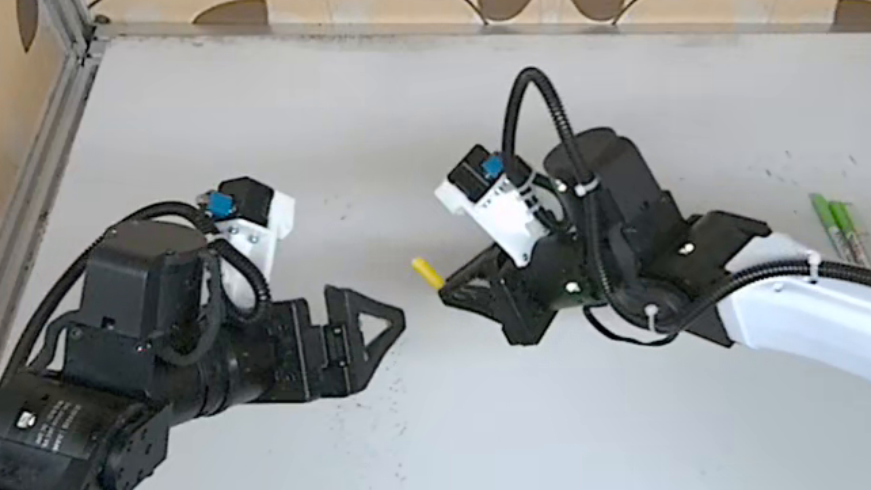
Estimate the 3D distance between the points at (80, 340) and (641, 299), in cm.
34.5
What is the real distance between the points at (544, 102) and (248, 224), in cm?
21.0
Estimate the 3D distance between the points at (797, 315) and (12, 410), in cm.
43.1
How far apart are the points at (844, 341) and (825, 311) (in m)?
0.019
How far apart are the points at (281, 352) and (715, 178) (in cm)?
60.4
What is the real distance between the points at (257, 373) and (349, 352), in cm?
5.9
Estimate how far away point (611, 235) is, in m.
0.684
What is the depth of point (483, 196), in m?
0.753
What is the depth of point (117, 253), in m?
0.536
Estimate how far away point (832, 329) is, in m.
0.572
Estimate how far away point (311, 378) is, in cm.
62.7
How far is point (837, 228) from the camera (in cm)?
104.3
